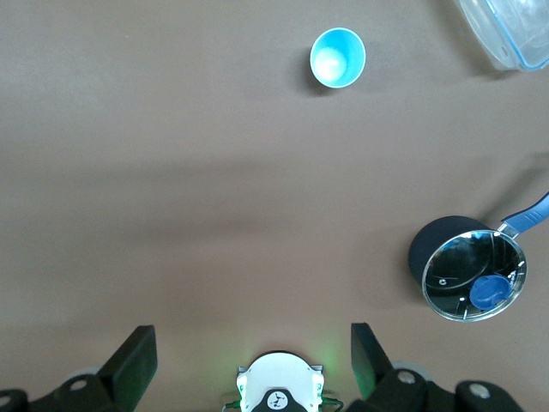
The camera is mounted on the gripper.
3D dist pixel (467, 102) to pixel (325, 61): 246 millimeters.
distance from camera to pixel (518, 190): 587 millimeters.
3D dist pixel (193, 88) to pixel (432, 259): 482 millimeters.
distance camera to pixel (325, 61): 525 millimeters.
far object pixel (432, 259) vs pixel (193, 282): Pixel (193, 282).
